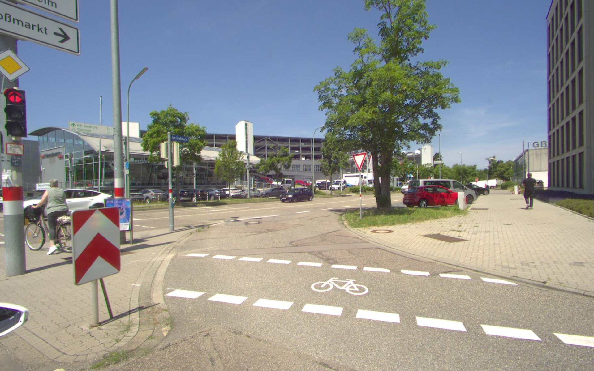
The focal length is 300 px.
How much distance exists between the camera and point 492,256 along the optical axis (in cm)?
691

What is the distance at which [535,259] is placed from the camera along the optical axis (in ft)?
21.2

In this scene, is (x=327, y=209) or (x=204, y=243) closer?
(x=204, y=243)

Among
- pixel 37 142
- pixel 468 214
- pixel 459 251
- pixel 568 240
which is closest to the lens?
pixel 459 251

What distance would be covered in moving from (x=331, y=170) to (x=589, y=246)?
3696cm

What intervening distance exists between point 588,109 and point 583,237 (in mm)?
24439

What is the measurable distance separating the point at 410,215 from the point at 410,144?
324 cm

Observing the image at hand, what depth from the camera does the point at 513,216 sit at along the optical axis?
13.5 metres

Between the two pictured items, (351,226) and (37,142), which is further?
(37,142)

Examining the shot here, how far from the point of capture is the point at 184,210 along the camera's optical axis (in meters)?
21.4

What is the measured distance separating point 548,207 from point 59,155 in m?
60.7

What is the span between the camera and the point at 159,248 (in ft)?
25.8

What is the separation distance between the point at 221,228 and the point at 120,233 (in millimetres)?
8240

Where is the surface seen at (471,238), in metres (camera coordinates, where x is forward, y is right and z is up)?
(8.75, 5.01, -1.32)

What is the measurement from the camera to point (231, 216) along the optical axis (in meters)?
17.1

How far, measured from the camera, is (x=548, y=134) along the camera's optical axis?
4108 cm

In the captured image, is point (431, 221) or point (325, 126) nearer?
point (431, 221)

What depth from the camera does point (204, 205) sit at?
26.3 metres

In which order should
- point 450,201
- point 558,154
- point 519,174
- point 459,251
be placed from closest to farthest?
point 459,251
point 450,201
point 558,154
point 519,174

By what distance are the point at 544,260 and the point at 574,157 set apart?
106ft

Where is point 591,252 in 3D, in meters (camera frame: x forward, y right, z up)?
(6.78, 6.57, -1.33)

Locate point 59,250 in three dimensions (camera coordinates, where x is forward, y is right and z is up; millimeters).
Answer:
(7623, -5963, -1428)

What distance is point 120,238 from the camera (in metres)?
3.51
